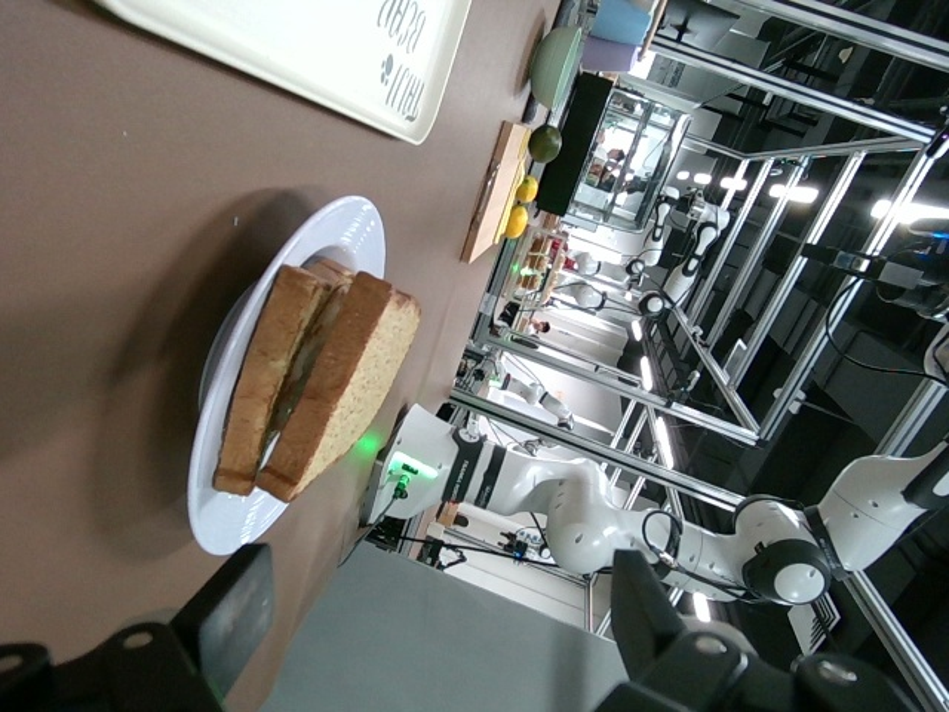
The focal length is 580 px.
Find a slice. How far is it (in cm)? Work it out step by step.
Position in the image: (371, 334)
Edge pixels: (292, 499), (392, 287)
Apparent size = √((392 − 292)² + (499 − 287)²) = 234 px
Physical size ≈ 11.3 cm
Distance from the camera = focal length × physical size ÷ apparent size = 580 × 11.3 ÷ 234 = 28.0 cm
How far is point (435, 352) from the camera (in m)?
1.08
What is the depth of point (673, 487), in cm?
162.3
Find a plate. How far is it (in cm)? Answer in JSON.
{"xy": [344, 233], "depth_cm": 32.6}
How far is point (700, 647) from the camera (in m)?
0.10
